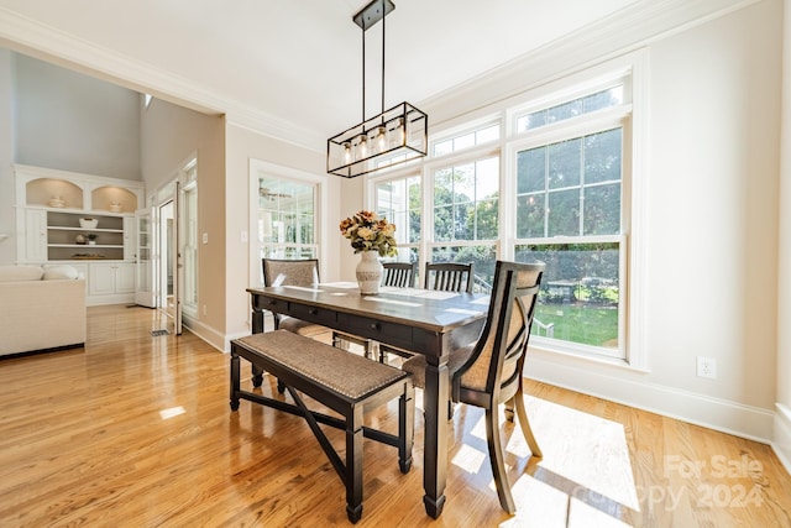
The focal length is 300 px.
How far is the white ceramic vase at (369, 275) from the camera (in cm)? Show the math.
Endpoints: (369, 250), (369, 295)
True size ≈ 31.2 cm
Size in pixels = 295 - 250 = 45 px
Distance = focal length × true size / size in pixels = 300 × 31.2 / 45 = 208.0 cm
